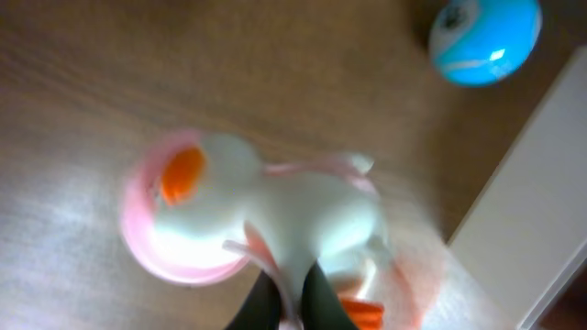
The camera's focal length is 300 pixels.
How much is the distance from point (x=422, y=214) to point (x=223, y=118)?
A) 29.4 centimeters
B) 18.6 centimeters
B
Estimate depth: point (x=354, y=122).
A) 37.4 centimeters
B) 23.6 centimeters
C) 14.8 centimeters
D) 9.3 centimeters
B
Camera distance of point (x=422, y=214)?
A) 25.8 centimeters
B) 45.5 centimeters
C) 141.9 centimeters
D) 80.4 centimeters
A
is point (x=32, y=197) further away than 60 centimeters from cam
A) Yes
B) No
B
